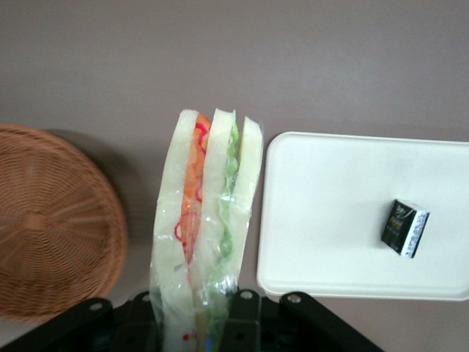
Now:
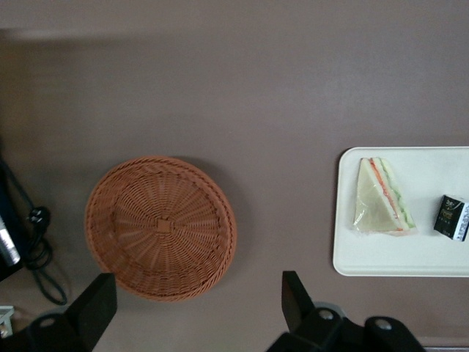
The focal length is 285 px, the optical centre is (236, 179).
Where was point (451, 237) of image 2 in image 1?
[398, 252]
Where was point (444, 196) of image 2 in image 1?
[395, 201]
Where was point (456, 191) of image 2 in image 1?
[410, 195]
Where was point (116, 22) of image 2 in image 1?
out of view
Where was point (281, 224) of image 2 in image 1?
hidden
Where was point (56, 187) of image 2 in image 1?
out of view
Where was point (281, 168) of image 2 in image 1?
hidden
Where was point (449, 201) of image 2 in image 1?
[400, 207]
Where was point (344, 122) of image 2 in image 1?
[276, 98]
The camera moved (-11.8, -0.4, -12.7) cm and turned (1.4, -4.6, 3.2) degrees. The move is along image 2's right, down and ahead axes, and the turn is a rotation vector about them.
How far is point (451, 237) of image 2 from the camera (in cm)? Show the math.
Match in image 1: (398, 252)
Lens distortion: small
With the camera's turn undone = (398, 252) rotated by (-1.4, 4.6, -3.2) degrees = (435, 253)
Parallax in x = 435 - 451 = -16 px
Pixels from centre = 435 - 236 = 199 px
Depth = (focal length * move right - pixels from centre * move ahead) / parallax = (285 * (-11.8) - 199 * (-12.7)) / (-16) = (-3363 - (-2527.3)) / (-16) = -835.7 / (-16) = 52.2 cm
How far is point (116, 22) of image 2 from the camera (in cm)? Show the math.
Match in image 1: out of view, so can't triangulate
Estimated depth: about 51.9 cm
